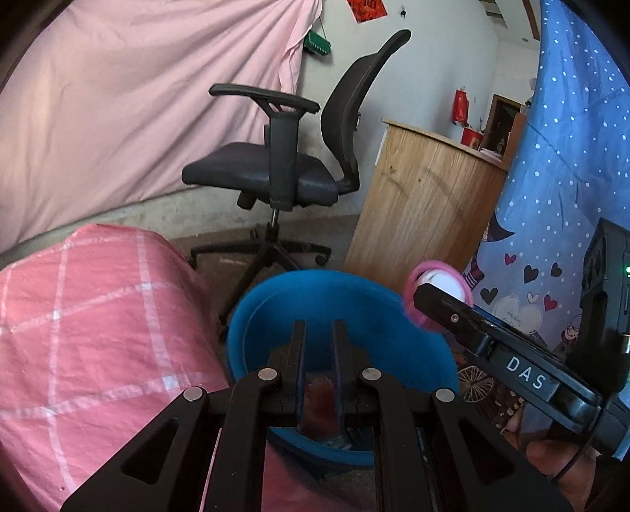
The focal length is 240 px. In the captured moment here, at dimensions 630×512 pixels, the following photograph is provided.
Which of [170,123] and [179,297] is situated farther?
[170,123]

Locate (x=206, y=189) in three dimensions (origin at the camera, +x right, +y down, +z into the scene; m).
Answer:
(-0.527, -0.375, 1.050)

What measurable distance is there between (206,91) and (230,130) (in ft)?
0.722

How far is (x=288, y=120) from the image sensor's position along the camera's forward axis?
42.0cm

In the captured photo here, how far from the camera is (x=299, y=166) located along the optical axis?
668mm

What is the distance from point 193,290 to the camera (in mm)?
299

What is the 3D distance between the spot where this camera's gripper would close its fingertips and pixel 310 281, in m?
0.201

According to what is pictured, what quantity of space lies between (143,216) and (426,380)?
1.206 m

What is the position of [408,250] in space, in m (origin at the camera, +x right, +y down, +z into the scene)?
(0.254, -0.043, 0.625)

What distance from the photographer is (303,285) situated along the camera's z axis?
32.5 centimetres

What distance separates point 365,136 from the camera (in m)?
1.413

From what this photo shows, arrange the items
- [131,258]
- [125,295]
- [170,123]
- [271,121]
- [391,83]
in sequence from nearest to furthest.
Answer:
[125,295] → [131,258] → [271,121] → [170,123] → [391,83]

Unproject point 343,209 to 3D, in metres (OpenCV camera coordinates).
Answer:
(0.202, -0.402, 1.677)

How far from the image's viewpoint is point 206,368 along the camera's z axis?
14.8cm

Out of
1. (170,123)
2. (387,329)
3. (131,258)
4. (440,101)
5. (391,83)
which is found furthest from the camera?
(440,101)

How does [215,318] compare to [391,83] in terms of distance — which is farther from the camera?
[391,83]

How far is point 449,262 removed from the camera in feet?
1.758

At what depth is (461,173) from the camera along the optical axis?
45.8 cm

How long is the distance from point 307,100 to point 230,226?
37.97 inches

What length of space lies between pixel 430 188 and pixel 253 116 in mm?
835

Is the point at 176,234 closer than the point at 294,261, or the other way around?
the point at 294,261

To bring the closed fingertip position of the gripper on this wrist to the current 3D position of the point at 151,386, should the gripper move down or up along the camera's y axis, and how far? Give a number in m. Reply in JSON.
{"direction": "down", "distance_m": 0.041}

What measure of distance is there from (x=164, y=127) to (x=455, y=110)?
2.515 meters

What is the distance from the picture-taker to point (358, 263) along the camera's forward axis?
2.556 feet

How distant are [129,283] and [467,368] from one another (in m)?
0.488

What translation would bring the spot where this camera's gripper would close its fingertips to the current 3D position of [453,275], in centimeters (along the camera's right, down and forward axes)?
(10.6, -2.8, 3.3)

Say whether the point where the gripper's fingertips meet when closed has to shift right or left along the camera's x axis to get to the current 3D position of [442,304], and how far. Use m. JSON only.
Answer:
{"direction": "right", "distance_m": 0.071}
